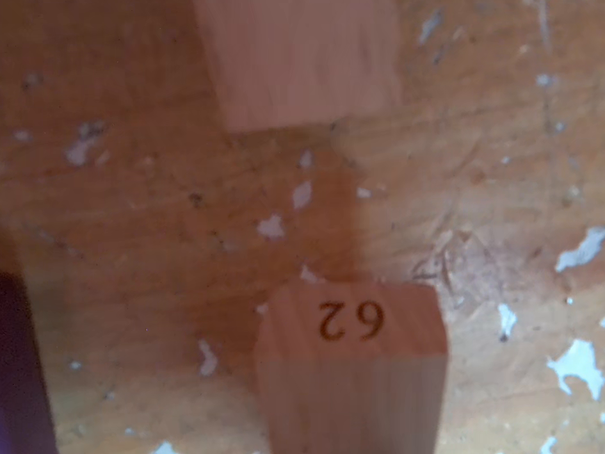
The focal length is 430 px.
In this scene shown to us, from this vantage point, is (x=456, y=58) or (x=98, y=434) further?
(x=98, y=434)

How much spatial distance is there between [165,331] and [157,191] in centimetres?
2.8

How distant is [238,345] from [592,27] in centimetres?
8.3

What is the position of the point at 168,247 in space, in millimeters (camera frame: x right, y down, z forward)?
(-24, 4, 83)

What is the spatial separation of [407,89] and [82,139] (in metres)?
0.054

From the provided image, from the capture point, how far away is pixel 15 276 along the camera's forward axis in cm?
8.7

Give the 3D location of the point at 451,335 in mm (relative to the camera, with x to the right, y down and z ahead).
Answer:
(33, 22, 88)

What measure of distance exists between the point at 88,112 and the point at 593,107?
0.084 meters

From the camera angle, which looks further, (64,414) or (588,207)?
(64,414)

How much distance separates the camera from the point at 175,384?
9.4 cm

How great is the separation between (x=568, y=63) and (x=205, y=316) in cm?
7.8

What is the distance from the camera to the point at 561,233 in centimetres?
7.9

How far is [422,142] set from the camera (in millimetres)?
74

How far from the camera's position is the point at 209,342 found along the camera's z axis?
0.090 m

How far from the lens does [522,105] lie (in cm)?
7.1

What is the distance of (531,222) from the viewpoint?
0.258ft

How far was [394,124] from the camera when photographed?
7.3 centimetres

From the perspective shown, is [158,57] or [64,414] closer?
[158,57]

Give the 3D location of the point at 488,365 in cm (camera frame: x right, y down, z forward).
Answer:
(4.3, 3.0, 9.1)

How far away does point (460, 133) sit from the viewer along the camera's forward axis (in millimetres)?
73

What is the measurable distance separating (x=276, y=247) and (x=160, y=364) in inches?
1.40
